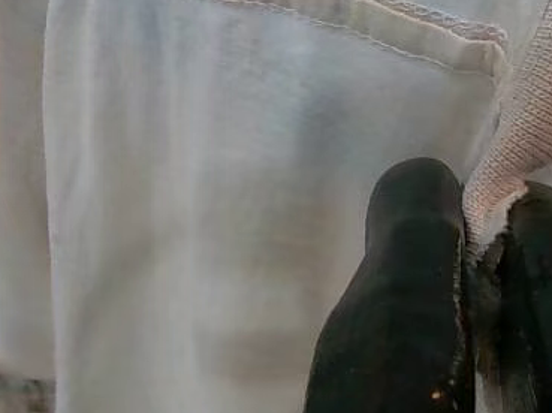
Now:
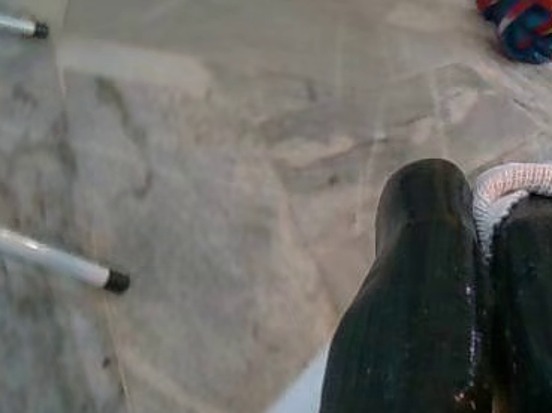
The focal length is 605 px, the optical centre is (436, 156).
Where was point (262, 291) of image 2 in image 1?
hidden
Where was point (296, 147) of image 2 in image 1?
hidden
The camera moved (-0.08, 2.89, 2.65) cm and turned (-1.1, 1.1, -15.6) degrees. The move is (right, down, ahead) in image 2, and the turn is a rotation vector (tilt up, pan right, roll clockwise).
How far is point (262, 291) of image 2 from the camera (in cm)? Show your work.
In image 1: hidden, so can't triangulate
Estimated depth ≈ 93.8 cm
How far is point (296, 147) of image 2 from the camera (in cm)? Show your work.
In image 1: hidden, so can't triangulate
Estimated depth ≈ 119.7 cm
